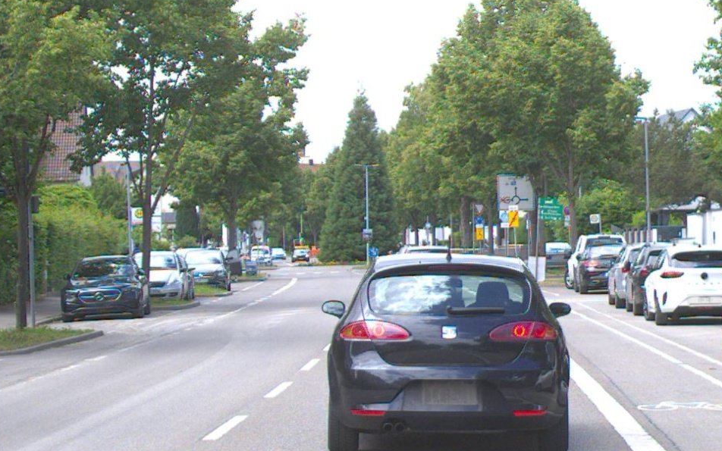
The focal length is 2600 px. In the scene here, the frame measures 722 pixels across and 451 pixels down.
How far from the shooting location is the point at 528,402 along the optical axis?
17427 millimetres

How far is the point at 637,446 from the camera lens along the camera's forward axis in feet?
64.0

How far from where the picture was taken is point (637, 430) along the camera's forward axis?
68.2 feet

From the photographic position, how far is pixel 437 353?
17477 mm

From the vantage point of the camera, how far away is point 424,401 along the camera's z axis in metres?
17.4

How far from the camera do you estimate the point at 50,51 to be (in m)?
38.7

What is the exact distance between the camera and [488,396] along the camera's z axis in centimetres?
1743

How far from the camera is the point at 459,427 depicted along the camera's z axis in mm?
17416

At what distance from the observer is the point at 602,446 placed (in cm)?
1944
